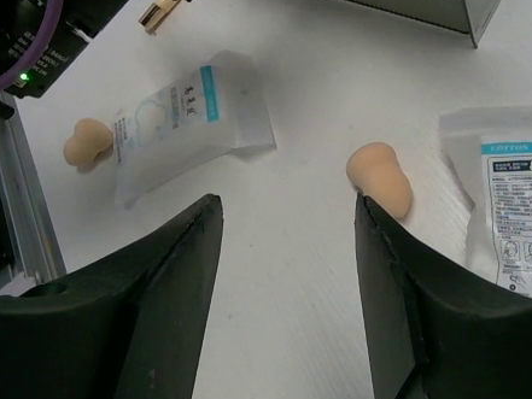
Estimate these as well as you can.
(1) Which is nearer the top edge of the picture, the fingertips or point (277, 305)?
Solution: the fingertips
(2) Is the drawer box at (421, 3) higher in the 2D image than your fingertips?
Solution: yes
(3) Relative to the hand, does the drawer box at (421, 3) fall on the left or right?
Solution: right
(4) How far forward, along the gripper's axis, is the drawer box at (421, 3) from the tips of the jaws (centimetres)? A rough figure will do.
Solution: approx. 24 cm
